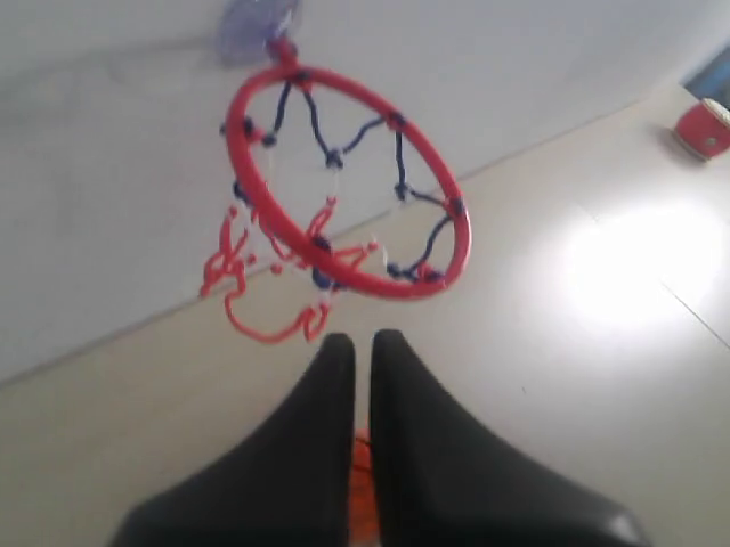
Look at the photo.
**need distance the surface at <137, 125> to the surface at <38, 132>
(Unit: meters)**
0.035 meters.

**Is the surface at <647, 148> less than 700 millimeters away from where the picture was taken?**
Nope.

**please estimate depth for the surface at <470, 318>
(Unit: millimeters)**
545 millimeters.

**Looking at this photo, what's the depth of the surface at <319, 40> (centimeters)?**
23.7 centimeters.

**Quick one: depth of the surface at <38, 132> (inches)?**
7.3 inches.

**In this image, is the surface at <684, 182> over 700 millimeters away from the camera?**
Yep.

